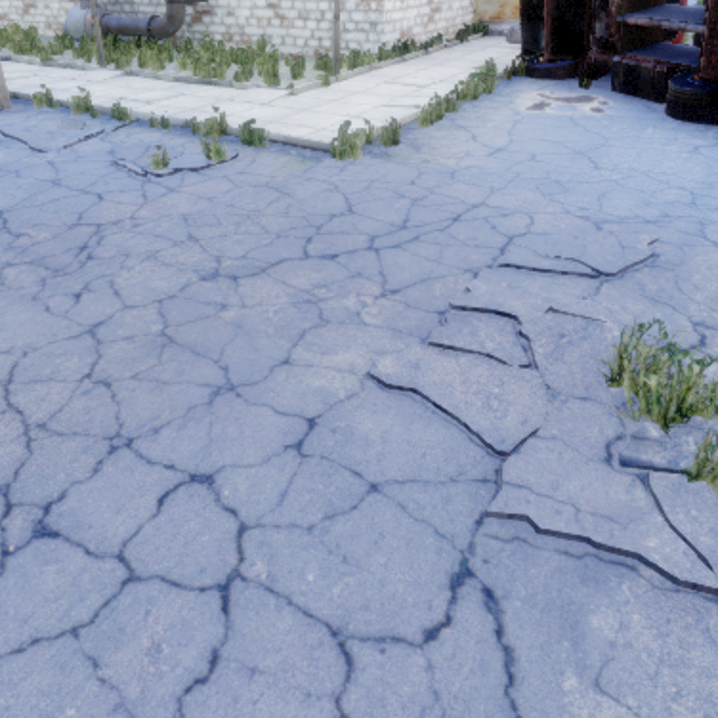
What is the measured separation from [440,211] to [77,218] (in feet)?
13.2

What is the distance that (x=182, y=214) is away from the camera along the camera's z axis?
6.53 m

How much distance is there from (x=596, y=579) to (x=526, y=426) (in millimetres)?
975

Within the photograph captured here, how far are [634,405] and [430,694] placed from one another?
7.52 ft

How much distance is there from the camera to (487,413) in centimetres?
389

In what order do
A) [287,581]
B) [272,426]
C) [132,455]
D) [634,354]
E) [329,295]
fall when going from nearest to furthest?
[287,581]
[132,455]
[272,426]
[634,354]
[329,295]

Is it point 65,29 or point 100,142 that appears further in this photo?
point 65,29

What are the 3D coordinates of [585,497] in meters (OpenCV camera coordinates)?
(1.14, 0.68, 3.35)

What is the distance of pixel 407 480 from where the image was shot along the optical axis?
348cm

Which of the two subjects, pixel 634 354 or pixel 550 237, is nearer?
pixel 634 354

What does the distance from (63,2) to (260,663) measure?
2460cm

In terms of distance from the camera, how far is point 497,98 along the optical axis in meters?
11.6

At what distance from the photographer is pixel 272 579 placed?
2.96 metres

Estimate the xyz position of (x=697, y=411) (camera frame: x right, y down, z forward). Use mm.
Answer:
(2031, 283, 3951)

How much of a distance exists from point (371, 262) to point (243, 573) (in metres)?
3.33

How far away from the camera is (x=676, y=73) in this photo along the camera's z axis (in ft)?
34.5

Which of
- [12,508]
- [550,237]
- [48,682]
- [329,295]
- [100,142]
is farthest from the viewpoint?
[100,142]

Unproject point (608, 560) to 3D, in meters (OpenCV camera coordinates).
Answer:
(1.15, 0.91, 3.13)

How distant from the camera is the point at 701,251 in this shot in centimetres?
582

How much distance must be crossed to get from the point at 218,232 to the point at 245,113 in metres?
5.43

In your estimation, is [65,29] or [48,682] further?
[65,29]

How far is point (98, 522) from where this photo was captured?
3167 mm

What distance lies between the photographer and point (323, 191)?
23.5 ft
